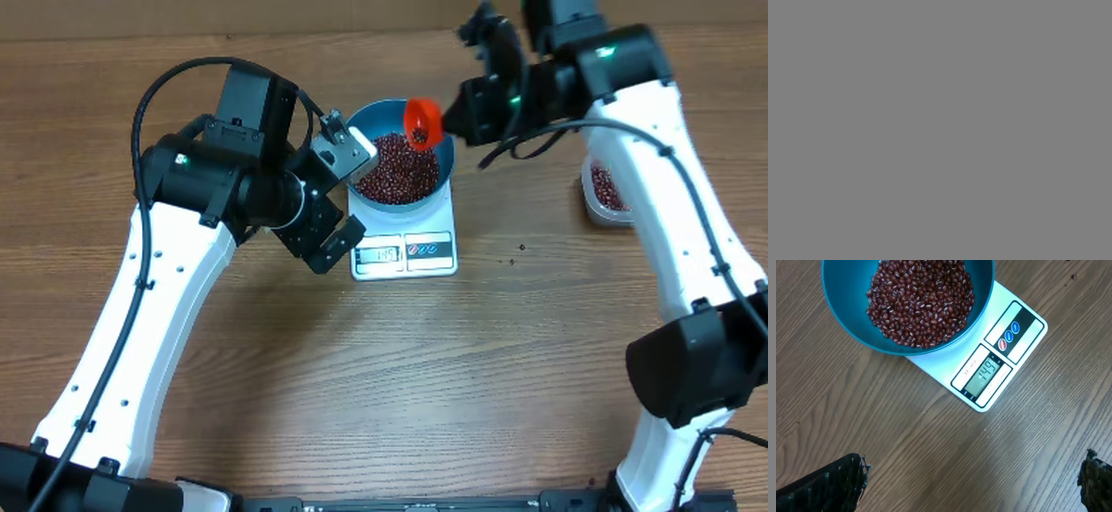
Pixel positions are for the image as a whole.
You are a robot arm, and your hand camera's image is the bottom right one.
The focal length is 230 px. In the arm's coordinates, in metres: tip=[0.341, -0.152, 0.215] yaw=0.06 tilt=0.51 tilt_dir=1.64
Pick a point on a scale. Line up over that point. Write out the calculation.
Scale: at (1026, 322)
Where the gripper would land: (975, 419)
Offset right in the image ~ 0.067 m
Offset up in the image ~ 0.132 m
Image right, in the arm's axes = (cos(yaw), sin(yaw)) = (cos(0.06), sin(0.06)) = (0.998, 0.060)
Image up, in the arm's axes = (-sin(yaw), cos(yaw)) = (-0.060, 0.998)
Move = offset right * image right + offset up * image up = 0.067 * (0.998, 0.060) + 0.132 * (-0.060, 0.998) = (0.059, 0.136) m
New position = tip + move = (0.341, -0.152) + (0.059, 0.136) = (0.400, -0.016) m
Length of the move = sqrt(0.059**2 + 0.136**2) = 0.148 m
Lined up before moving (within 0.02 m)? 0.148 >= 0.02, so no
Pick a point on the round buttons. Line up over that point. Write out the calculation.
Round buttons: at (1009, 335)
Where the gripper would land: (975, 419)
Offset right in the image ~ 0.044 m
Offset up in the image ~ 0.114 m
Image right, in the arm's axes = (cos(yaw), sin(yaw)) = (cos(0.06), sin(0.06)) = (0.998, 0.060)
Image up, in the arm's axes = (-sin(yaw), cos(yaw)) = (-0.060, 0.998)
Move = offset right * image right + offset up * image up = 0.044 * (0.998, 0.060) + 0.114 * (-0.060, 0.998) = (0.037, 0.116) m
New position = tip + move = (0.341, -0.152) + (0.037, 0.116) = (0.378, -0.036) m
Length of the move = sqrt(0.037**2 + 0.116**2) = 0.122 m
Lined up before moving (within 0.02 m)? 0.122 >= 0.02, so no
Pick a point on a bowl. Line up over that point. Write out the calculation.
Bowl: at (845, 323)
Where the gripper would land: (975, 419)
Offset right in the image ~ -0.126 m
Offset up in the image ~ 0.099 m
Image right, in the arm's axes = (cos(yaw), sin(yaw)) = (cos(0.06), sin(0.06)) = (0.998, 0.060)
Image up, in the arm's axes = (-sin(yaw), cos(yaw)) = (-0.060, 0.998)
Move = offset right * image right + offset up * image up = -0.126 * (0.998, 0.060) + 0.099 * (-0.060, 0.998) = (-0.132, 0.091) m
New position = tip + move = (0.341, -0.152) + (-0.132, 0.091) = (0.209, -0.061) m
Length of the move = sqrt((-0.132)**2 + 0.091**2) = 0.160 m
Lined up before moving (within 0.02 m)? 0.160 >= 0.02, so no
